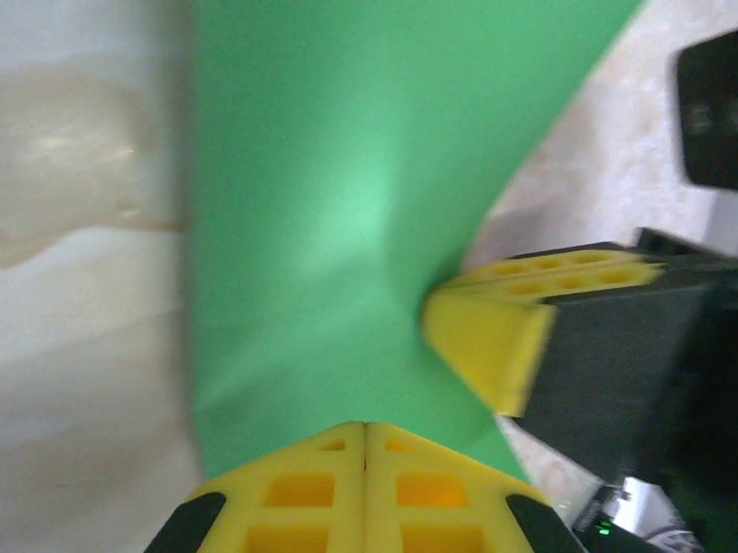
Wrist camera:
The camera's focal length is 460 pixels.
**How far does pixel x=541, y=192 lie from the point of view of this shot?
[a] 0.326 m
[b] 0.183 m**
b

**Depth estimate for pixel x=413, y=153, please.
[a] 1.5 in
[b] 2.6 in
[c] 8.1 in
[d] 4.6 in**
d

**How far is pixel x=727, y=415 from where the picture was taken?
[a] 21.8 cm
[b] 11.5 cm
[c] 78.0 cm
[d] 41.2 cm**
b

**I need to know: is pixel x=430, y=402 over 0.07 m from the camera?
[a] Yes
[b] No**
a

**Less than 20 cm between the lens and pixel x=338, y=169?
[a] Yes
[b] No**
a

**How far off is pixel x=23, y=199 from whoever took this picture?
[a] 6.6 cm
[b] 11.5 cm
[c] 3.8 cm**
a

